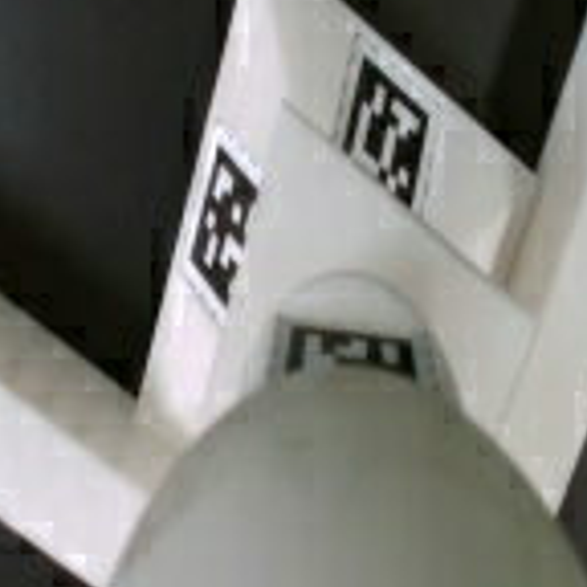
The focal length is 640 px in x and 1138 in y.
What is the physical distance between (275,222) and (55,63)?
0.087m

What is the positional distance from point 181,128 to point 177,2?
0.019 metres

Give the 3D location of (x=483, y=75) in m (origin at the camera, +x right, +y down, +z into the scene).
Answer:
(0.053, -0.034, 0.181)

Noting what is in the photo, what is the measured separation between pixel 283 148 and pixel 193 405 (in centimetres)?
7.2

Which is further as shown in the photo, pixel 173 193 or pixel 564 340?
pixel 173 193

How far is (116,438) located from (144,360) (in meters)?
0.021

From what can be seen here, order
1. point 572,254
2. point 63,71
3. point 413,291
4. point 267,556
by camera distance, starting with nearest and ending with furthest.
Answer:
point 267,556 → point 413,291 → point 572,254 → point 63,71

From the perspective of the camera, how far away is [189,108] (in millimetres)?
182

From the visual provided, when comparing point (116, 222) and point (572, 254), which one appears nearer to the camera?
point (572, 254)

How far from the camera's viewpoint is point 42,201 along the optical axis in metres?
0.185

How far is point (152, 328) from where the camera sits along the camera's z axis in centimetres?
19.1

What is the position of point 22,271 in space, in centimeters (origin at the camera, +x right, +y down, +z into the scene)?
(-7.9, -0.4, 18.8)

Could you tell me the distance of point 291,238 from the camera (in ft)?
0.412

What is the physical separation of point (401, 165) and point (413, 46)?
0.023 metres

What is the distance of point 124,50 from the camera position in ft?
0.589

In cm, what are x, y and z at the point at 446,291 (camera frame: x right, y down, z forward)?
(3.0, 0.0, 12.7)

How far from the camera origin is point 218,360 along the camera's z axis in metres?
0.130

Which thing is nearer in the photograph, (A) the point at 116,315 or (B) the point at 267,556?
(B) the point at 267,556

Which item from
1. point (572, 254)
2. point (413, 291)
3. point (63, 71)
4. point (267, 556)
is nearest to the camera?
point (267, 556)

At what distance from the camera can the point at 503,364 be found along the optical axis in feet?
0.426

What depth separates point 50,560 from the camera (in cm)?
20.1

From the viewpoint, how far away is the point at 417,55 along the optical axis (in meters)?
0.180
